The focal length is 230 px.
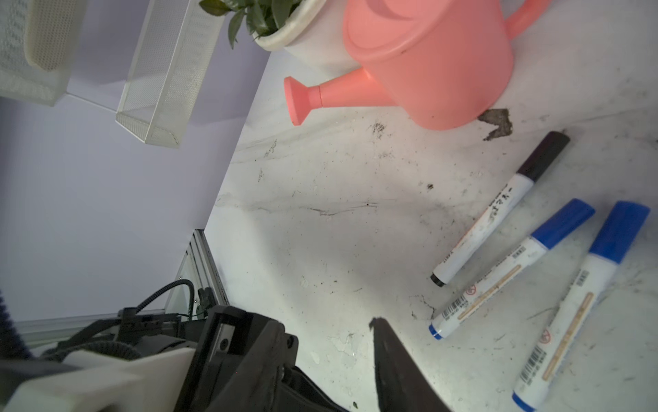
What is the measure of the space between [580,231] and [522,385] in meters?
0.103

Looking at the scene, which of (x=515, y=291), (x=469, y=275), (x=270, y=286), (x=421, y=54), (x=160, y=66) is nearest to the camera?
(x=421, y=54)

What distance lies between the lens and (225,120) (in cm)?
60.0

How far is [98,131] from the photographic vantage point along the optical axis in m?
0.471

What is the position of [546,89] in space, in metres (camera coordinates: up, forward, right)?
(0.081, 0.180, 0.174)

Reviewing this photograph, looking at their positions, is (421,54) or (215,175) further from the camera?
(215,175)

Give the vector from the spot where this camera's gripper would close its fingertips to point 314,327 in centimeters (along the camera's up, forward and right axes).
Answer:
(-10.5, 20.6, -1.3)

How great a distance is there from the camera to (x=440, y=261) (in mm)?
211

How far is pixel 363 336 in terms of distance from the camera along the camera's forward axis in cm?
24.9

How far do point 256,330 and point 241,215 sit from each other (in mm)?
380

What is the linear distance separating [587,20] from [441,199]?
0.158 meters

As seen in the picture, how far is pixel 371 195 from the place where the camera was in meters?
0.277

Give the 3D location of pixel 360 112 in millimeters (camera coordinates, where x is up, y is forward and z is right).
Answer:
(111, 313, 48)

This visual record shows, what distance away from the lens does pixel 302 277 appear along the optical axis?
0.333 m

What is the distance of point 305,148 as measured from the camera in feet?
1.263

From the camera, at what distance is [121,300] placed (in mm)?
648

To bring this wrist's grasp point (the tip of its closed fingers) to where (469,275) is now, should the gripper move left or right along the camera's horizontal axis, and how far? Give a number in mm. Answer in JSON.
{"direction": "right", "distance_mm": 122}

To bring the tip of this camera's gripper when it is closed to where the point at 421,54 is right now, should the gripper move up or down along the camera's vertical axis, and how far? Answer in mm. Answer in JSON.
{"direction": "up", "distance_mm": 137}

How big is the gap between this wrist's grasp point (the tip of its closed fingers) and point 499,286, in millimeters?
150

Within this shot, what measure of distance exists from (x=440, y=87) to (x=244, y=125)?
20.14 inches

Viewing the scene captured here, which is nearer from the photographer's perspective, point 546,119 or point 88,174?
point 546,119

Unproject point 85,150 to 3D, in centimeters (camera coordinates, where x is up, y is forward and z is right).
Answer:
(9.3, 47.3, -49.3)

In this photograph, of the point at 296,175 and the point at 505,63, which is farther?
the point at 296,175

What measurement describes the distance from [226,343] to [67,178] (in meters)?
0.590

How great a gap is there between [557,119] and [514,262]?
10.6cm

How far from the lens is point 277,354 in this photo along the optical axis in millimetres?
90

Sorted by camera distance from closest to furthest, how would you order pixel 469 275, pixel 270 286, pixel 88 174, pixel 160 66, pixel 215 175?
pixel 469 275
pixel 270 286
pixel 160 66
pixel 88 174
pixel 215 175
